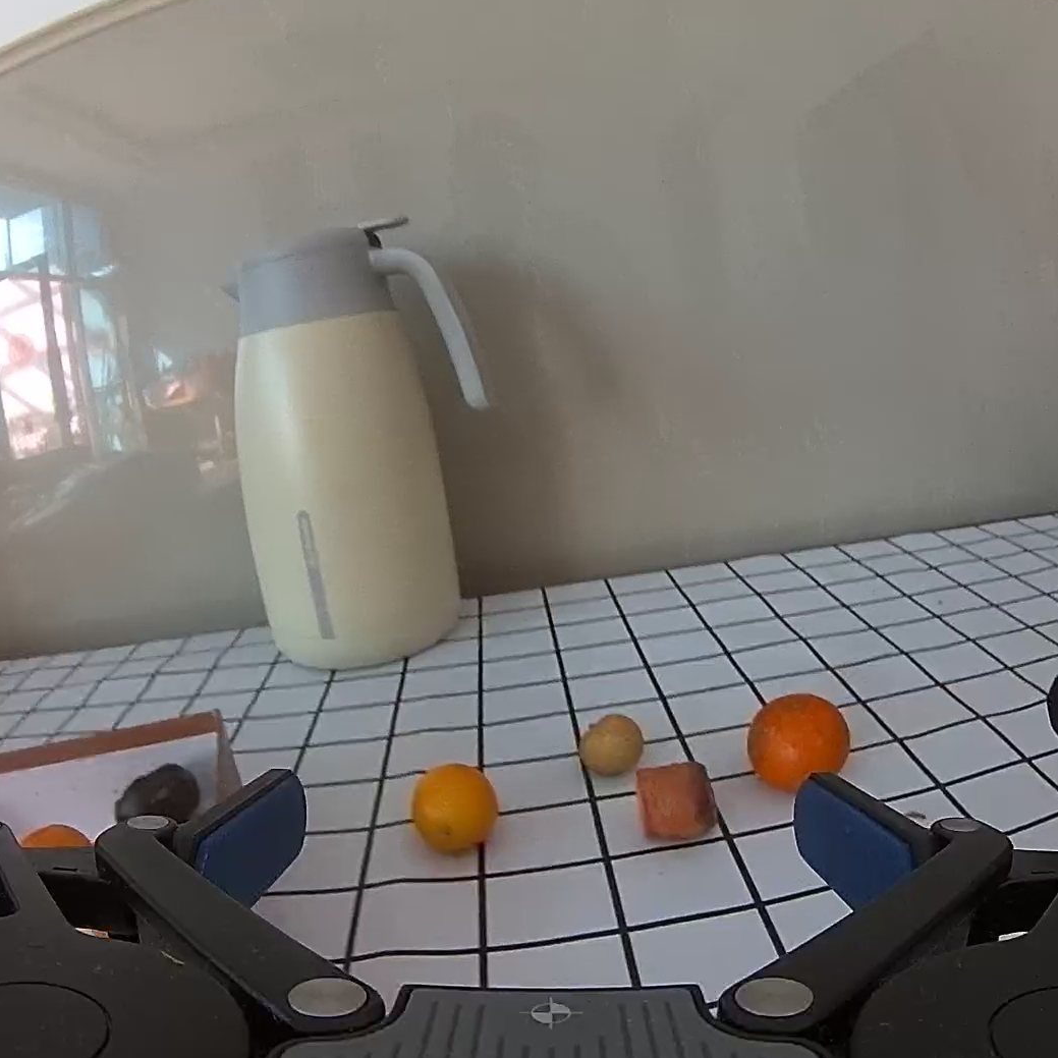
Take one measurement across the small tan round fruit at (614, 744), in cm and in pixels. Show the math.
Real size: about 2.8 cm
Opposite edges: (579, 744), (644, 744)
Apparent size = 644 - 579 = 65 px
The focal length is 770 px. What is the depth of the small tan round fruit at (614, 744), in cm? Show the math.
Depth = focal length * real size / apparent size = 770 * 2.8 / 65 = 33.2 cm
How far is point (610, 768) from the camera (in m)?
0.324
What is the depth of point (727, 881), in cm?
25.6
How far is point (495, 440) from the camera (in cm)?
58.1
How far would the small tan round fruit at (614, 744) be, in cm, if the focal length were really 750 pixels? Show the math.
Depth = focal length * real size / apparent size = 750 * 2.8 / 65 = 32.3 cm
